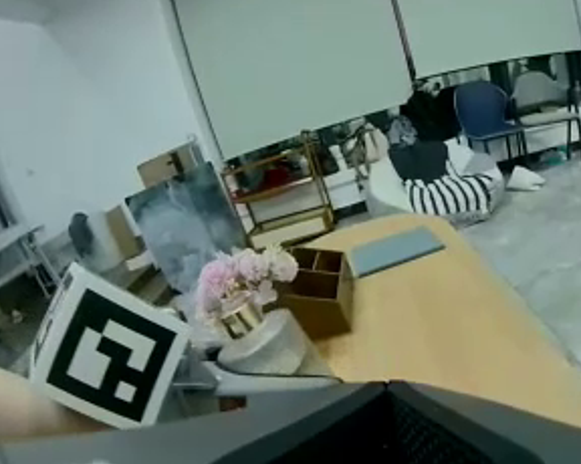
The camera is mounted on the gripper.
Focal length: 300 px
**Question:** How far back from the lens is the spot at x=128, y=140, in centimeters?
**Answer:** 262.4 cm.

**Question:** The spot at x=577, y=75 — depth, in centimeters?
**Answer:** 178.2 cm.

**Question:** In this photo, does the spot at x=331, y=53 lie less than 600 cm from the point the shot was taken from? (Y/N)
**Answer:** Y.

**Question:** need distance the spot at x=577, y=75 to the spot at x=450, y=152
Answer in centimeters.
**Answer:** 161.3 cm.

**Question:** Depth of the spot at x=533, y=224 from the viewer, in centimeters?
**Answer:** 126.0 cm.

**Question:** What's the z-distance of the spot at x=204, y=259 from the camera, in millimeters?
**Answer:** 2242 mm.

